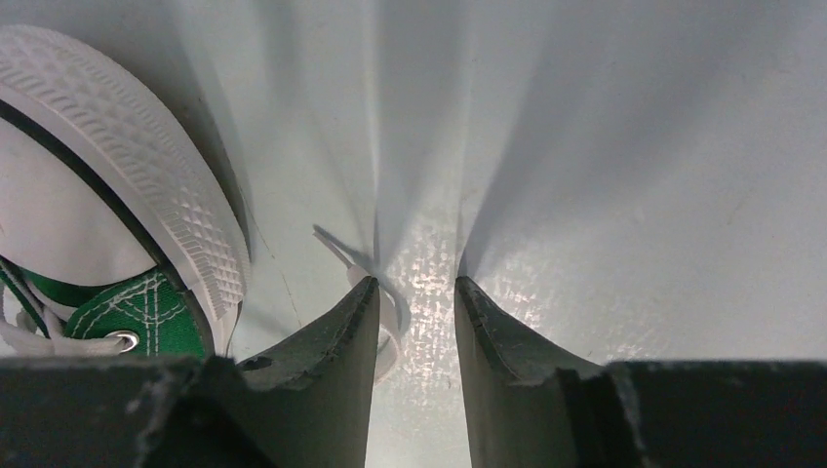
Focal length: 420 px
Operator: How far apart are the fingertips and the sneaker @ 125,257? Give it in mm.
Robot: 88 mm from the fingertips.
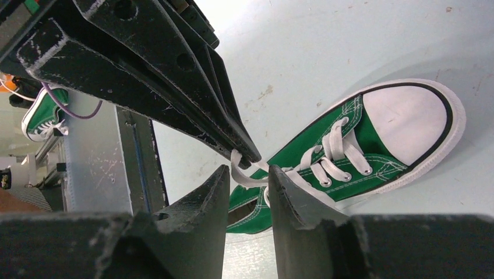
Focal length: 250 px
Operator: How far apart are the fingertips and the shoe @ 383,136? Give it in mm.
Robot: 122 mm from the fingertips.
